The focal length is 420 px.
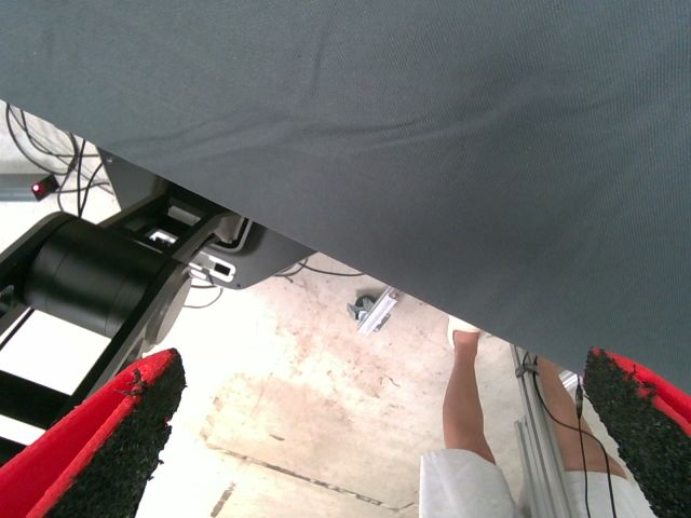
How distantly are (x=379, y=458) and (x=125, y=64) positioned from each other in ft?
7.05

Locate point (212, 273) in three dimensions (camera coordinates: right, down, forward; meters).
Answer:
(-0.320, 0.016, 0.979)

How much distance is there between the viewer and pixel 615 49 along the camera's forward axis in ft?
0.53

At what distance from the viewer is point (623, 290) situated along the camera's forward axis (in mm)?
229

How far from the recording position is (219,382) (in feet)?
6.05

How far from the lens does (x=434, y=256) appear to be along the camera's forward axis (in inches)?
9.17

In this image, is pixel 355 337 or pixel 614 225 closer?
pixel 614 225

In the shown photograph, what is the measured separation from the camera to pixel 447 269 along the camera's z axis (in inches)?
9.34

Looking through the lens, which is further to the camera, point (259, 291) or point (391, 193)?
point (259, 291)

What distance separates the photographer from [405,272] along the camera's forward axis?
0.24 meters

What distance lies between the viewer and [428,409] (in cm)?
176.5

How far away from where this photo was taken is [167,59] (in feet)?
0.61

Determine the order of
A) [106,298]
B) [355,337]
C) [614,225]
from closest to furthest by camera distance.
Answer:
1. [614,225]
2. [106,298]
3. [355,337]

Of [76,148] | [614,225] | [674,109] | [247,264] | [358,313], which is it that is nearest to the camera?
[674,109]

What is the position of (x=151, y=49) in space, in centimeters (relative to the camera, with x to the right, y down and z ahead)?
(-8.8, -9.8, 18.5)

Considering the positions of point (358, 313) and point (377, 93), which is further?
point (358, 313)

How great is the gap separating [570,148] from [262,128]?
144mm

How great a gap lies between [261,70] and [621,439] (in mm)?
185

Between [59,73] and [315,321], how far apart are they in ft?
4.49

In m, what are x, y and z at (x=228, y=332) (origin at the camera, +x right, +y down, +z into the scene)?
(-0.471, 0.261, 1.636)

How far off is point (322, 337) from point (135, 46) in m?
1.44

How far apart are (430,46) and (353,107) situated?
0.04m

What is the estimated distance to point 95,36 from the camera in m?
0.18
